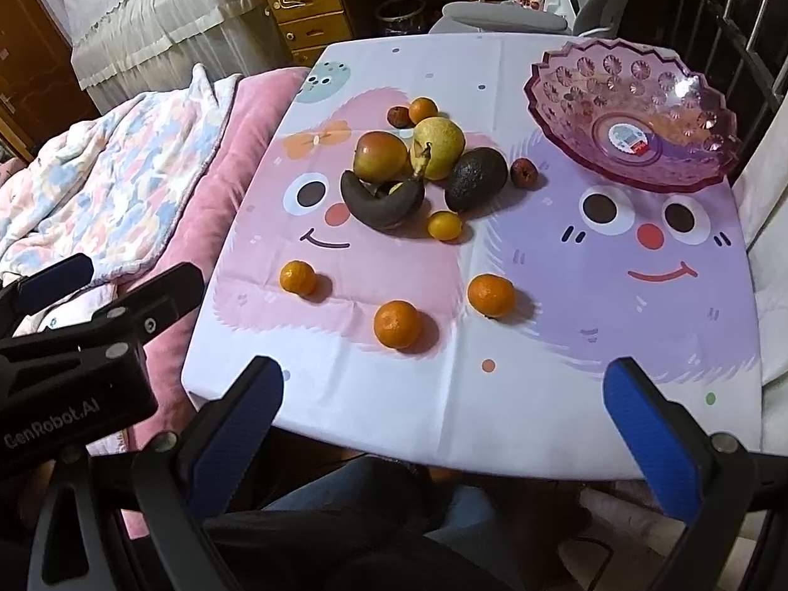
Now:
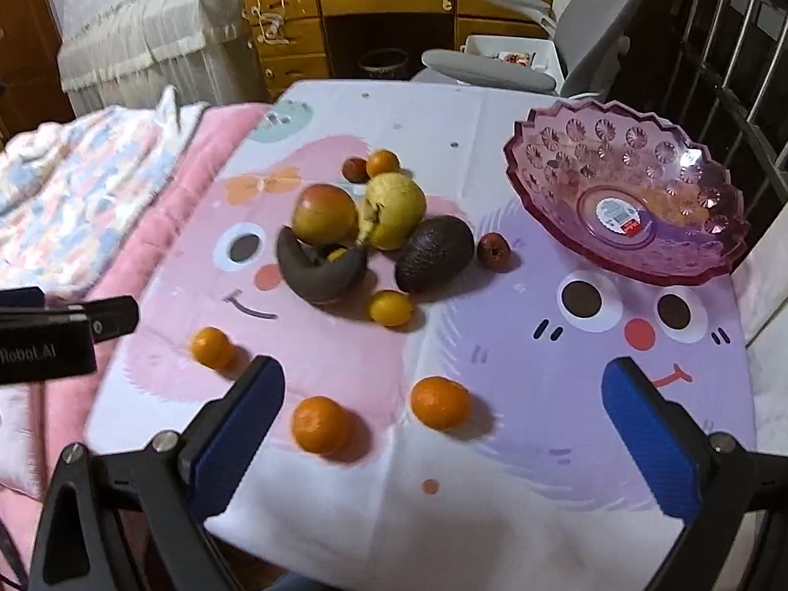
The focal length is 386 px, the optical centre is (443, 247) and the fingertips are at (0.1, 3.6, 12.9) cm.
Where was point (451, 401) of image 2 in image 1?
[500, 291]
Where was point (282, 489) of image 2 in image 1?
[370, 382]
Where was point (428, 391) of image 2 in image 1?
[481, 285]
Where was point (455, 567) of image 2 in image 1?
[513, 434]
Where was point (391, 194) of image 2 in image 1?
[436, 133]
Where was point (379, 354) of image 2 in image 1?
[438, 263]
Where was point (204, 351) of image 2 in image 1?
[291, 281]
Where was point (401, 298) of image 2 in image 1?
[453, 216]
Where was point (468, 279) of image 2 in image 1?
[505, 197]
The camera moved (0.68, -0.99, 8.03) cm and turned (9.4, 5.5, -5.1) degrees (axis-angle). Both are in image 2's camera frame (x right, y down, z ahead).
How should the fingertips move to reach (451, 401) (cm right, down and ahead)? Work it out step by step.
Match in image 1: (500, 291)
Lens distortion: too large to triangulate
Depth by eye ~ 25.7 cm
Right of the camera ~ 0.6 cm
Down from the camera ~ 10.8 cm
From the fingertips = (right, down, depth) - fingertips = (0.6, 10.8, 25.7) - (0.1, 3.6, 12.9) = (0.5, 7.2, 12.8) cm
Between the fingers? no
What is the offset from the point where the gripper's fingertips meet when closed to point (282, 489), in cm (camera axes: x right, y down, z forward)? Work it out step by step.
Match in image 1: (370, 382)
Lens distortion: too large to triangulate
Depth by eye ~ 24.3 cm
Right of the camera ~ -12.8 cm
Down from the camera ~ 19.2 cm
From the fingertips = (right, down, depth) - fingertips = (-12.8, 19.2, 24.3) - (0.1, 3.6, 12.9) = (-12.9, 15.6, 11.4) cm
Between the fingers? no
